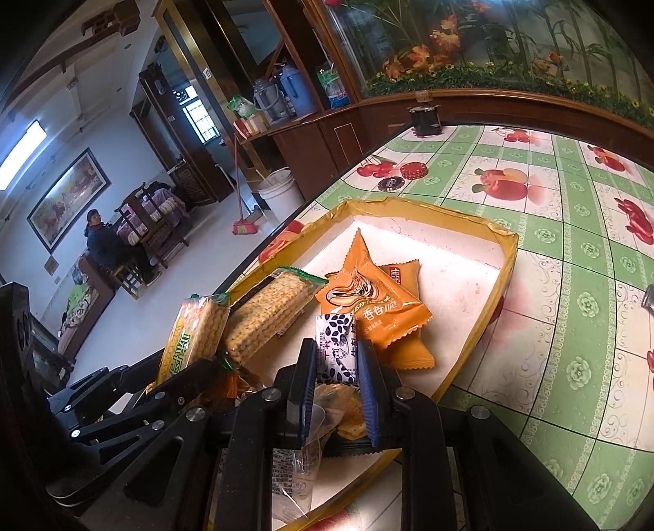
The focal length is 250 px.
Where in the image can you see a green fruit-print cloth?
[572, 229]

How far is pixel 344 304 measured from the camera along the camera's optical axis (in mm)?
147

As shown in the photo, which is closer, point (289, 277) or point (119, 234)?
point (289, 277)

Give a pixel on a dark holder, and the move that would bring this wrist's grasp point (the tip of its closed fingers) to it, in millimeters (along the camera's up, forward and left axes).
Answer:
(425,118), offset (353, 260, -177)

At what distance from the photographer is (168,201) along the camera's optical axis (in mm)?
2507

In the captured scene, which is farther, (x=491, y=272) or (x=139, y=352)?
(x=139, y=352)

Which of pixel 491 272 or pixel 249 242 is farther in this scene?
pixel 249 242

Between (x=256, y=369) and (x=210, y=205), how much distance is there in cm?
393.3

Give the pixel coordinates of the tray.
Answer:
(507,253)

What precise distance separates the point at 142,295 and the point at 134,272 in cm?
35.1

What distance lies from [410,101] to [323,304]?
47.75 inches

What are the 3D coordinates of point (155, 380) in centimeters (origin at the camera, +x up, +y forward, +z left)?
(-7.5, 14.4, 13.5)

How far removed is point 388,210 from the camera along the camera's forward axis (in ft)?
0.754

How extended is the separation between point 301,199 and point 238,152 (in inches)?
29.51

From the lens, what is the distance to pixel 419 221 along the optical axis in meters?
0.207

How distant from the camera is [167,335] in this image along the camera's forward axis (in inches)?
63.52

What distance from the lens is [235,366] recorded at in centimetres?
16.0

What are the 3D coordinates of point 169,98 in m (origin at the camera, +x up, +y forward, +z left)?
(2.422, 2.120, 2.169)

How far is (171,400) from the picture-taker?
10.3 centimetres

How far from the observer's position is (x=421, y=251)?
21.7 centimetres
